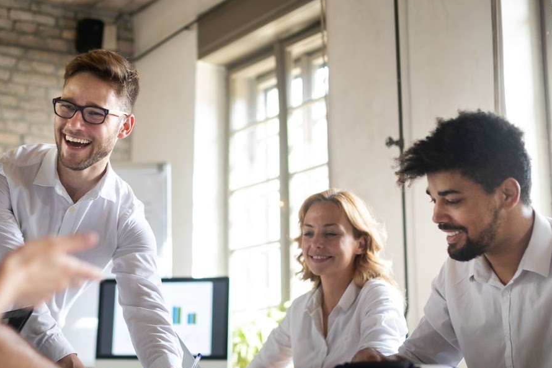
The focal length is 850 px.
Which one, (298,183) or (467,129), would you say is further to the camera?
(298,183)

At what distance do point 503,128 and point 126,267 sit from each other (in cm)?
117

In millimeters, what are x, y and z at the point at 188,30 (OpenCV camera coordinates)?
(-627, -1093, 6035)

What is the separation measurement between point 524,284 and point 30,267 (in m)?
1.54

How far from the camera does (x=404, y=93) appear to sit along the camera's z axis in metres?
4.35

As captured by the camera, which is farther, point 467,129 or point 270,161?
point 270,161

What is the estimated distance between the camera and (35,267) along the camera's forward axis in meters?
0.94

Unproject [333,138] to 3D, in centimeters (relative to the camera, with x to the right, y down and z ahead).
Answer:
(31, -25, 475)

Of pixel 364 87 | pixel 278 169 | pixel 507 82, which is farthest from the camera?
pixel 278 169

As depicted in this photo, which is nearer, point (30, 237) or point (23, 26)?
point (30, 237)

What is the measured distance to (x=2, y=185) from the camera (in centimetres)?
258

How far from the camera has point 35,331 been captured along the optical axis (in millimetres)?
2177

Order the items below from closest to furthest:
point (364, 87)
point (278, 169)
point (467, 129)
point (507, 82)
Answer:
point (467, 129), point (507, 82), point (364, 87), point (278, 169)

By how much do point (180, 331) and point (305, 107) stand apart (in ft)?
6.48

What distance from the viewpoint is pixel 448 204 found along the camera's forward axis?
2.31m

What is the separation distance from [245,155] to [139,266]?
3.37 metres

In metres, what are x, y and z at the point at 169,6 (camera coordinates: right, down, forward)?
(-0.79, -1.32, 6.27)

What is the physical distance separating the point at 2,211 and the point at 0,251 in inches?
5.3

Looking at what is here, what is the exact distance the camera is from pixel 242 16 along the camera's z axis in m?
5.48

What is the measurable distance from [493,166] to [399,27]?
2.24 meters

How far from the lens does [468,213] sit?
2259 millimetres

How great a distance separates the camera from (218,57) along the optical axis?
19.2 ft

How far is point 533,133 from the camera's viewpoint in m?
3.89
